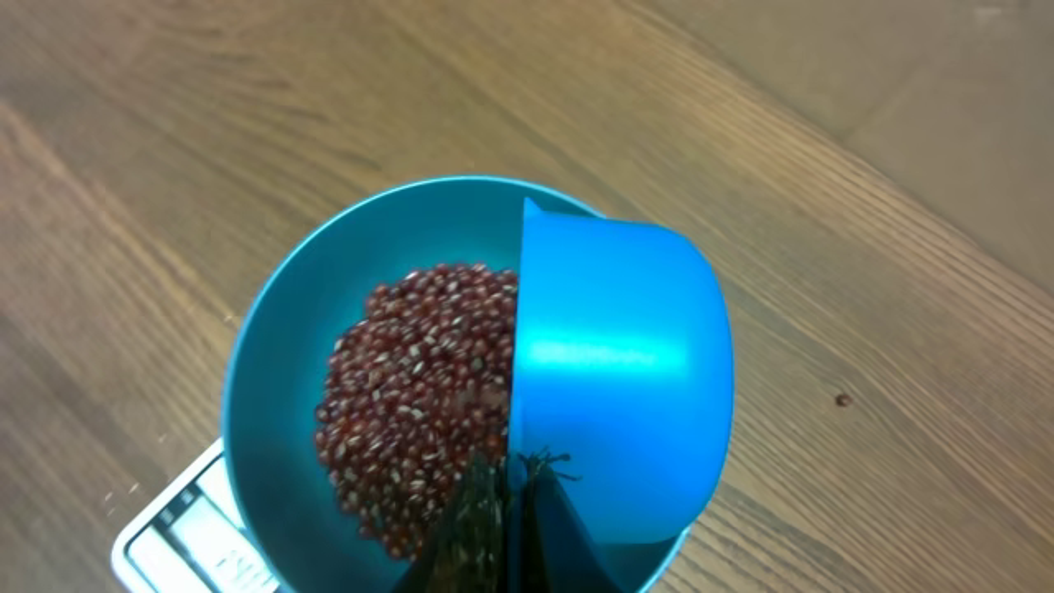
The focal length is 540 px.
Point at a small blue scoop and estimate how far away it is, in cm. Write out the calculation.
Pixel: (623, 336)
Endpoints: (515, 369), (732, 383)
Apparent size = sqrt((732 - 515)**2 + (383 - 369)**2) = 217 px
True size ~ 4.2 cm
Depth = focal length * true size / apparent size = 540 * 4.2 / 217 = 10.5 cm
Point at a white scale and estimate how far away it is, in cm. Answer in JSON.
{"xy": [185, 552], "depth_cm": 22.5}
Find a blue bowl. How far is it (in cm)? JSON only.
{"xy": [448, 219], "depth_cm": 22.8}
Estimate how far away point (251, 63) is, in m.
0.340
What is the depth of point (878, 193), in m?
0.379
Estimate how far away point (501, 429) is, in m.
0.225
